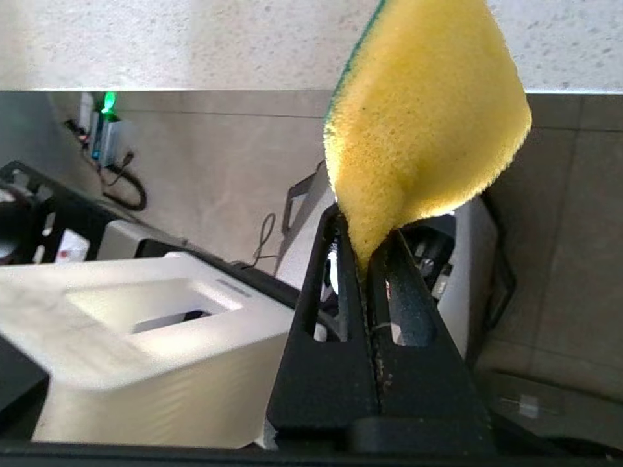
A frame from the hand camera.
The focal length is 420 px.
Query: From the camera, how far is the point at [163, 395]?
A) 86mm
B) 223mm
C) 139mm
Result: B
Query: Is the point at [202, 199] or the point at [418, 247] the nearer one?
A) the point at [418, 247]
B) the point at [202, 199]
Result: A
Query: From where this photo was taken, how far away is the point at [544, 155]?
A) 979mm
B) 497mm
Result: A
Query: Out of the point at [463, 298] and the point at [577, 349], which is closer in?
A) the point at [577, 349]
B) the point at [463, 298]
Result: B
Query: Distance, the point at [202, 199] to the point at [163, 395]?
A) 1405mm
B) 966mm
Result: A
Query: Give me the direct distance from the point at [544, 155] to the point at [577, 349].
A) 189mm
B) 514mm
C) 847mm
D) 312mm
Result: B
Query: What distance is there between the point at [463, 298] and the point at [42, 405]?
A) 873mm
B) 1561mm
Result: A
